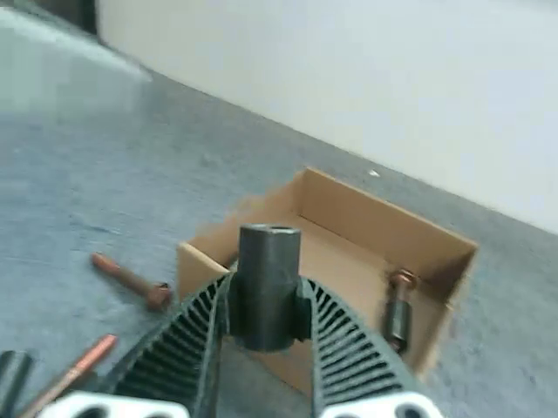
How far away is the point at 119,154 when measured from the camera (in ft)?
1.394

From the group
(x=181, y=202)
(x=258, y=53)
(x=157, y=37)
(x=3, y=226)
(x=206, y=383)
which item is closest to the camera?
(x=206, y=383)

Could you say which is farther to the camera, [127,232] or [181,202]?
[181,202]

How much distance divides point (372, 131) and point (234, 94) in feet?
0.719

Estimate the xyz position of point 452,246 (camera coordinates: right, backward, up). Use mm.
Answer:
(124, -300, -28)

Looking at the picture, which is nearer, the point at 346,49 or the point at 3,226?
the point at 3,226

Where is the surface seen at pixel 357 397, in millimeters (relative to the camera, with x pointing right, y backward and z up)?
(13, -78, -37)

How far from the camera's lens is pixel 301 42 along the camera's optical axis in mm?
488

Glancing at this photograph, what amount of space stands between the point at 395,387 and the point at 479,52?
401 mm

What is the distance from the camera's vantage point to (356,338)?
0.094 meters

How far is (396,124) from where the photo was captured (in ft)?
1.525

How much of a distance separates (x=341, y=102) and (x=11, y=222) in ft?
1.203

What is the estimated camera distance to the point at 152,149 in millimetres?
446

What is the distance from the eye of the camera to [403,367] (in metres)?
0.084

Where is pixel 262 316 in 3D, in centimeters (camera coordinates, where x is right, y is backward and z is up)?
(-0.8, -11.4, -3.1)

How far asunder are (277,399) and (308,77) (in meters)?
0.393

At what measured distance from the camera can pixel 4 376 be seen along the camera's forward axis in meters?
0.198

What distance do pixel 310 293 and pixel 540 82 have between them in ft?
1.239

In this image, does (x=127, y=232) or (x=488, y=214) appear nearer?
(x=127, y=232)

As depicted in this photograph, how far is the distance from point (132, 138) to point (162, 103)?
126 mm

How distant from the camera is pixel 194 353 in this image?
89 millimetres

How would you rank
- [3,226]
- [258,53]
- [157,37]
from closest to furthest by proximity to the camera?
[3,226] < [258,53] < [157,37]

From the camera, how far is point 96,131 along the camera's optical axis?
1.508 ft
